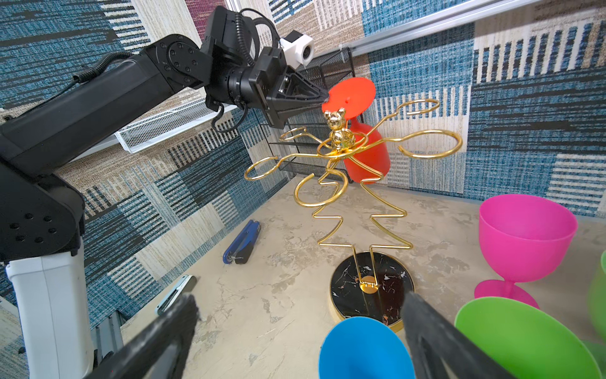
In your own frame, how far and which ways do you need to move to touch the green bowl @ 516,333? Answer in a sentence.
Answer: Travel 0.204 m to the right, 0.116 m down and 0.056 m forward.
